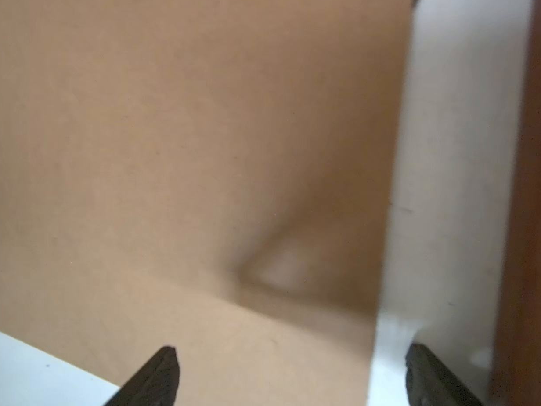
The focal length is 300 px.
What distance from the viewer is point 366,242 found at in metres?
0.089

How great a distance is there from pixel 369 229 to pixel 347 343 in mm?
40

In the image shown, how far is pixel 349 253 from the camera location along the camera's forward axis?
0.092 m

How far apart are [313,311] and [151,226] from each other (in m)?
0.071

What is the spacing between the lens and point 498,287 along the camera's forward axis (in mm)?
77

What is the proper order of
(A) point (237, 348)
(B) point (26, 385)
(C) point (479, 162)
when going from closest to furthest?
(C) point (479, 162), (A) point (237, 348), (B) point (26, 385)

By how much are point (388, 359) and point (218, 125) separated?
9.2 cm

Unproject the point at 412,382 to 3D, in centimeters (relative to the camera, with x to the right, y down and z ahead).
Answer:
(4.6, 5.4, 9.2)

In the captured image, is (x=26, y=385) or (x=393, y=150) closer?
(x=393, y=150)

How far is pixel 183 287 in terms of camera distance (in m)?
0.126

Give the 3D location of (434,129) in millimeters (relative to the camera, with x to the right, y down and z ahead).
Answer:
(43, -18, 74)

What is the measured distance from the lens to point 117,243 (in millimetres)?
134

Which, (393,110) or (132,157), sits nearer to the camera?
(393,110)

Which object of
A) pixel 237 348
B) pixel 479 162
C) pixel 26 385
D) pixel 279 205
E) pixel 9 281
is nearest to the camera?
pixel 479 162

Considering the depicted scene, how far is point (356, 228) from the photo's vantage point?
89 millimetres

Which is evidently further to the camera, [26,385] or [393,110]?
[26,385]

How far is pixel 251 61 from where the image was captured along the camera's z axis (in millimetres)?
89

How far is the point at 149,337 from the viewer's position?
143 millimetres

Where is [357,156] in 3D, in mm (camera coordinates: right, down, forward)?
(26, -13, 84)

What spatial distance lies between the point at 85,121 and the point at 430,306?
13.9cm

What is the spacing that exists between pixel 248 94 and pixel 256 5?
0.023m

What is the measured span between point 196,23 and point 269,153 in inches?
1.74

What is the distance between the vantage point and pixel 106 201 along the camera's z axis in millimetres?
129
